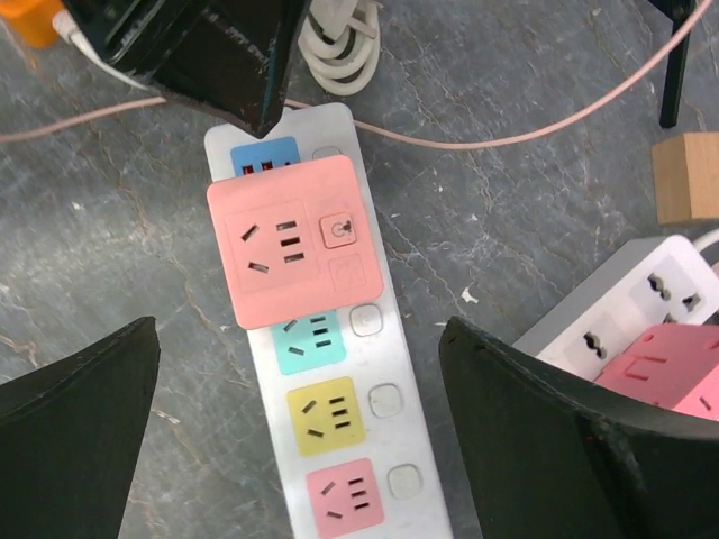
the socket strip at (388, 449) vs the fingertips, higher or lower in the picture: lower
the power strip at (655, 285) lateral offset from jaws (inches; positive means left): -7.8
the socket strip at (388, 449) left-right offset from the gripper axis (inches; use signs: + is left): -1.7
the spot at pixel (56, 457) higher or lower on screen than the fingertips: lower
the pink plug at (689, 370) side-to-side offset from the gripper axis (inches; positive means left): -6.7
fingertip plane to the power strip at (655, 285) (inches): 3.2
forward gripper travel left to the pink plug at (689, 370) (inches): 0.7
